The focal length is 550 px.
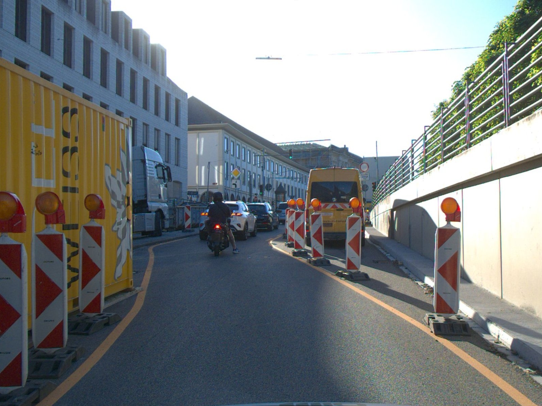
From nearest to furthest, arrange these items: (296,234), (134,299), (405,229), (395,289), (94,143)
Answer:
(94,143) → (134,299) → (395,289) → (405,229) → (296,234)

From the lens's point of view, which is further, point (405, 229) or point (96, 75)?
point (96, 75)

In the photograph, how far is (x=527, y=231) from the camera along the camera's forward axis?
270 inches

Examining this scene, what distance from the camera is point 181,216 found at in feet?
96.6

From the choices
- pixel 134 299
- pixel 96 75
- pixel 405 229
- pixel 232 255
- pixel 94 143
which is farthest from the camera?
pixel 96 75

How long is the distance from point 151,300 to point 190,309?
923 millimetres

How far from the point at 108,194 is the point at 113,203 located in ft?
0.53

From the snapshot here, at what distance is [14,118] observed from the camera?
534cm

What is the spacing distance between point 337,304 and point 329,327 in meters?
1.40

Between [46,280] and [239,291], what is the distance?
465 centimetres

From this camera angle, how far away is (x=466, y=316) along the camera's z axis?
673 centimetres

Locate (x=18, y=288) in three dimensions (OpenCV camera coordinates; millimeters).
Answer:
(-1825, 587, 4039)

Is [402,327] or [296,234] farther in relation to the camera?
[296,234]

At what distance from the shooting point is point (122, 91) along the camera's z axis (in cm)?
4260

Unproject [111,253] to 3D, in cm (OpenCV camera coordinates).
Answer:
(-194, 58, 674)

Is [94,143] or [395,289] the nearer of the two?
[94,143]

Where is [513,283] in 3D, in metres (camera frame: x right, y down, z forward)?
(3.32, 1.05, 7.35)

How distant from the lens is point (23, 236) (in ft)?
18.3

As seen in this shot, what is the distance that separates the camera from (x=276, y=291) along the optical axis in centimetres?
921

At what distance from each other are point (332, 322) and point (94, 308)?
2.83m

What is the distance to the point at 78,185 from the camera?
6818 mm

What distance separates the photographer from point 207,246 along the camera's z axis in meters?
18.1

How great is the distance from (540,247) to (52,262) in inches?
212
